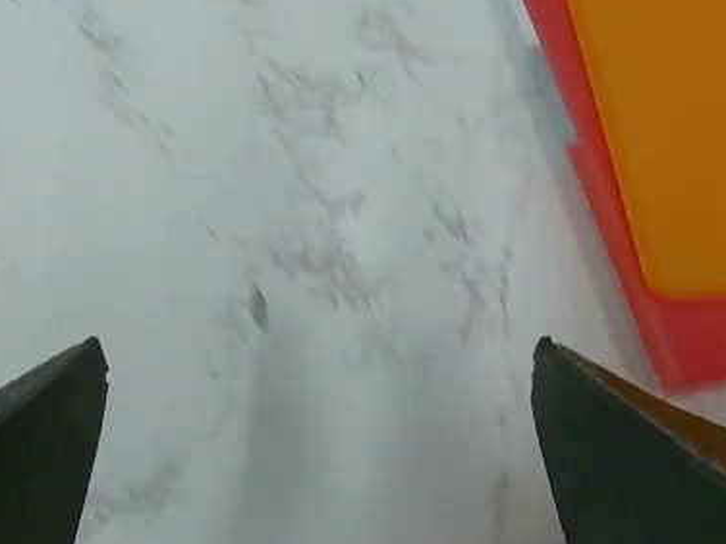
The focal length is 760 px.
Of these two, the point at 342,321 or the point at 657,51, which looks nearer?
the point at 342,321

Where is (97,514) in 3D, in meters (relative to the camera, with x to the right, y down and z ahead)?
(-0.076, 0.069, 0.212)

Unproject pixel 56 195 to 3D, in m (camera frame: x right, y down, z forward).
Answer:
(-0.102, -0.026, 0.246)

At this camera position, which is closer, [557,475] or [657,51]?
[557,475]

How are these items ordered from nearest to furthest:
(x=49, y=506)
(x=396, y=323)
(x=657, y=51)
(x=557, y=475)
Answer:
1. (x=49, y=506)
2. (x=557, y=475)
3. (x=396, y=323)
4. (x=657, y=51)

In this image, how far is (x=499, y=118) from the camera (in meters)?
0.279

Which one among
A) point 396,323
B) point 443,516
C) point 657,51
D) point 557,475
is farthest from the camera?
point 657,51

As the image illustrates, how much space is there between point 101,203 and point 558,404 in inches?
6.72

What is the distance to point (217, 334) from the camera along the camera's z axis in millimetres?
236

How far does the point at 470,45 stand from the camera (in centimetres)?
29.1

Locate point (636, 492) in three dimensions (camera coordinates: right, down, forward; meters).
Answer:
(0.037, 0.030, 0.104)

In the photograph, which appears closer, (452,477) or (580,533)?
(580,533)

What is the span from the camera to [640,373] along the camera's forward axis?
24.9 centimetres

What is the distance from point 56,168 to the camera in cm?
25.0

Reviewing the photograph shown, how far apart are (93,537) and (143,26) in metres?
0.179

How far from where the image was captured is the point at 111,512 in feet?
0.697

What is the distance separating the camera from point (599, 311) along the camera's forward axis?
0.255 metres

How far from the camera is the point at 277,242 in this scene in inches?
9.85

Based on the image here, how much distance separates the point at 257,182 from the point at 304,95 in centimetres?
4.0

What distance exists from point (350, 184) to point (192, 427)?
97 millimetres

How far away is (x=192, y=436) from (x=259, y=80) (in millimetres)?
130

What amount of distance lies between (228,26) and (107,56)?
4.6 centimetres

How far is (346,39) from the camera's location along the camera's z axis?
285mm
